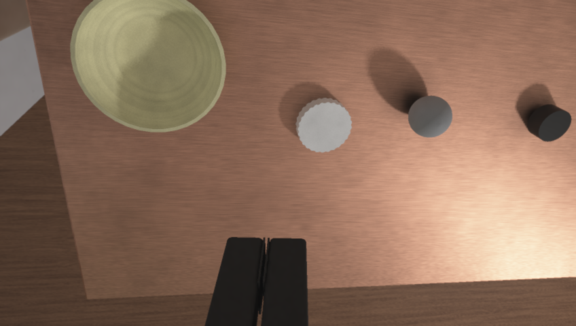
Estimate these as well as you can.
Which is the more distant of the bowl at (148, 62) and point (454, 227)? point (454, 227)
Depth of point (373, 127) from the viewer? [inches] 15.2
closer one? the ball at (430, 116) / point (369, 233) ball at (430, 116)
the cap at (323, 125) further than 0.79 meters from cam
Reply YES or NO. NO
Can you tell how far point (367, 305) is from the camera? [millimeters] 1604
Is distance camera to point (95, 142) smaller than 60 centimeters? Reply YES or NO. YES
